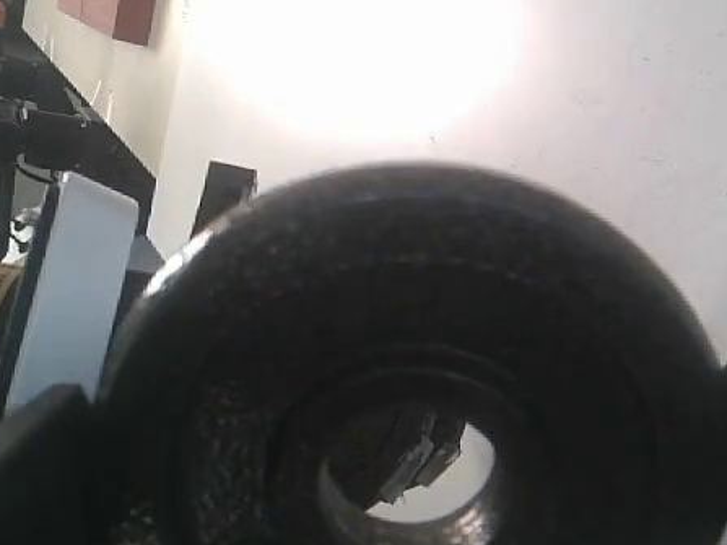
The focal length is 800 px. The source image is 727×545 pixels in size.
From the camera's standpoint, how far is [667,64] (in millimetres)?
407

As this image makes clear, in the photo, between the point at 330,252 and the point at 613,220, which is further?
the point at 613,220

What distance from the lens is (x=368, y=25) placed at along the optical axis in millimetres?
675

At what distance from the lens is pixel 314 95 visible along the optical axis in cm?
74.4

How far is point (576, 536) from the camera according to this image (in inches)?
4.00

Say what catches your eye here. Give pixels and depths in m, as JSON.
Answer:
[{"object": "black plate", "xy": [568, 316], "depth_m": 0.098}]

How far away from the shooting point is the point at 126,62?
4.441 feet

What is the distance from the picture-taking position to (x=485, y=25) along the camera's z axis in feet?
1.769

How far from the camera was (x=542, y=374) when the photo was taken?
0.325 ft

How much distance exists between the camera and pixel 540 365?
9.9 cm

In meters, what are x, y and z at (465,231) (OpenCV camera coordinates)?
(0.013, -0.005, 0.097)

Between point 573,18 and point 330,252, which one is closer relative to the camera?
point 330,252

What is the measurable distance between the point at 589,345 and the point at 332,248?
34 mm

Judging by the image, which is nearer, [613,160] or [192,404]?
[192,404]

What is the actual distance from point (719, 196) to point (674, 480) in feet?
0.995

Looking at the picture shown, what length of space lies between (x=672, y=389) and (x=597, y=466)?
0.53 inches

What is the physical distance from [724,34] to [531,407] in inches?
13.63

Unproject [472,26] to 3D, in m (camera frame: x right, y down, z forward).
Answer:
(0.075, -0.170, 0.551)
